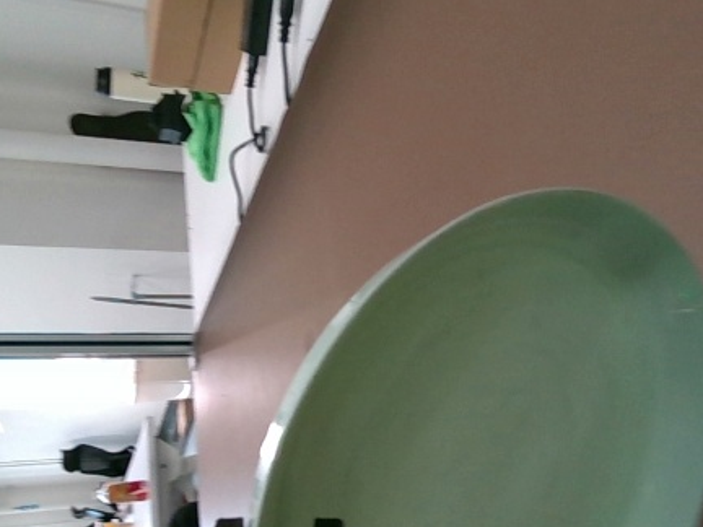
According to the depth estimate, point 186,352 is 127 cm from the camera.
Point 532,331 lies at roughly 19 cm from the camera.
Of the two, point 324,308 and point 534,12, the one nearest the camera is point 534,12.
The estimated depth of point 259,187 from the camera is 82 cm.
